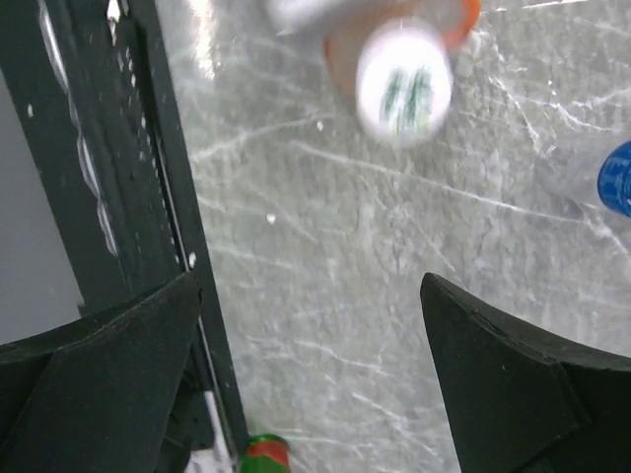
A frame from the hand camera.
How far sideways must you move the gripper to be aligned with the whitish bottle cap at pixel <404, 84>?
Right: 30 millimetres
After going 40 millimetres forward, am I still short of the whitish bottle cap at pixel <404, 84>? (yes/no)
No
